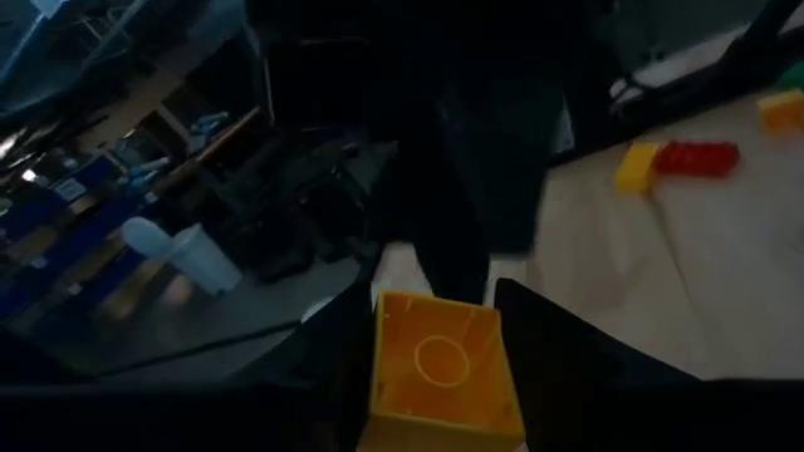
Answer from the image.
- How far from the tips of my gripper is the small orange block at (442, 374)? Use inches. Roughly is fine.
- 1 inch
